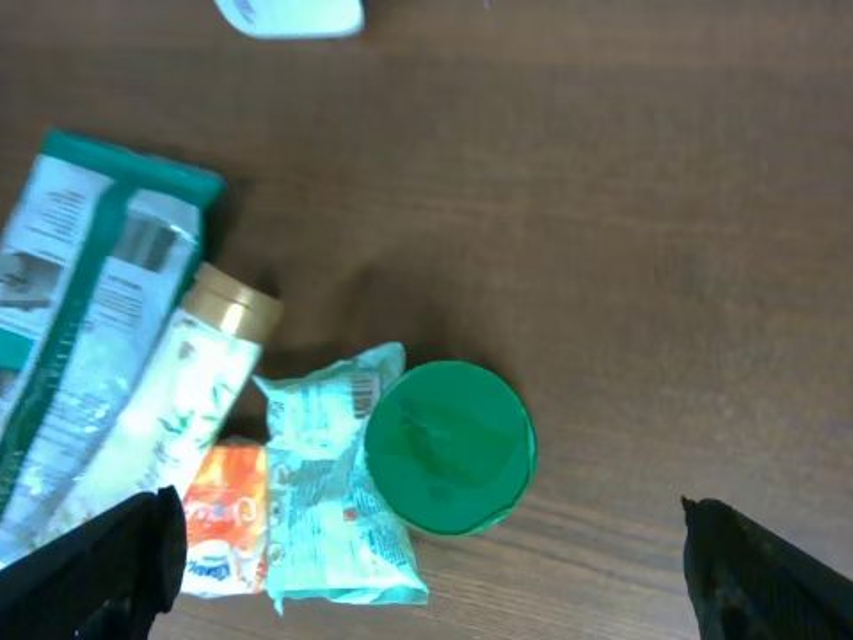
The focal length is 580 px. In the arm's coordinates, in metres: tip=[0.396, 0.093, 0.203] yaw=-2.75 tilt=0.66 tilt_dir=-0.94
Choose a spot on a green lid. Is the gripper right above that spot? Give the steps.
Green lid: pixel (448, 441)
Where the gripper would land: (485, 481)
Gap right in the image ~ -0.014 m
Gap up in the image ~ 0.016 m
Image right, in the arm's axes = (cos(yaw), sin(yaw)) = (cos(-2.75), sin(-2.75)) = (-0.924, -0.382)
Image up, in the arm's axes = (-sin(yaw), cos(yaw)) = (0.382, -0.924)
Move = gap right * image right + gap up * image up = -0.014 * (-0.924, -0.382) + 0.016 * (0.382, -0.924) = (0.019, -0.009) m
Goal = tip + move = (0.396, 0.093) + (0.019, -0.009) = (0.415, 0.084) m
Length of the move = sqrt(0.019**2 + (-0.009)**2) = 0.021 m
Lined up (within 0.02 m)? 0.021 >= 0.02, so no
